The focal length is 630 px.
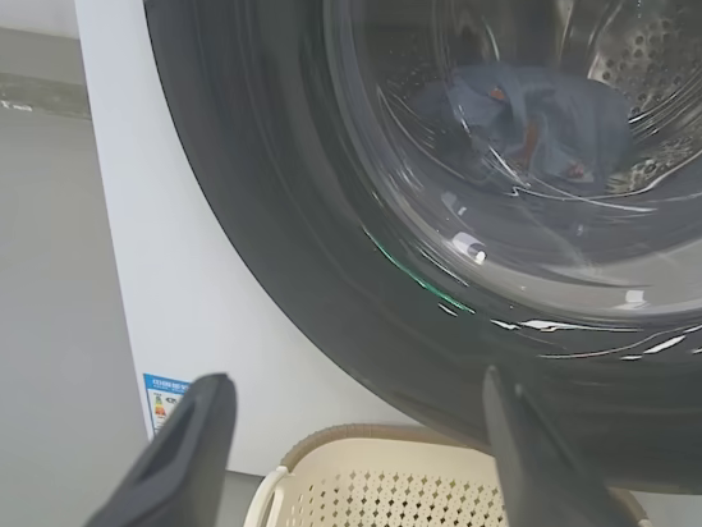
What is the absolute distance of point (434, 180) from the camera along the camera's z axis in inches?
16.14

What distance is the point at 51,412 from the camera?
2.096 ft

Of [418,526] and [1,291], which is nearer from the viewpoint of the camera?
[418,526]

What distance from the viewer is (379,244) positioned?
0.39 m

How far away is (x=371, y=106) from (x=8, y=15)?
3.325 ft

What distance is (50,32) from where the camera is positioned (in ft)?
3.69

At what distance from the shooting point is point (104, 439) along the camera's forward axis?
617mm

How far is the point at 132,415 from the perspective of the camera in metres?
0.63

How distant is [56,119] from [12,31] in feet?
0.73

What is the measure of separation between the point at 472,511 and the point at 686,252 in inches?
10.76

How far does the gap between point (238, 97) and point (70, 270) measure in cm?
53.7

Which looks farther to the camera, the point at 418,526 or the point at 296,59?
the point at 418,526

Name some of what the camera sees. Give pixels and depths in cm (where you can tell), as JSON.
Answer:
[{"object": "blue clothes", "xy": [532, 125]}, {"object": "basket", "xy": [390, 502], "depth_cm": 52.0}]

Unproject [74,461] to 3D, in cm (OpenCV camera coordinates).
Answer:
(-25.6, 18.5, 59.4)

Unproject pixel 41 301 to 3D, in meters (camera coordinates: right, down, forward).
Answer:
(-0.366, 0.045, 0.763)

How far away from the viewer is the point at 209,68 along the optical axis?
0.34m

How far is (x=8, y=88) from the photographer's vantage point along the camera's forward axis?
104.3 cm
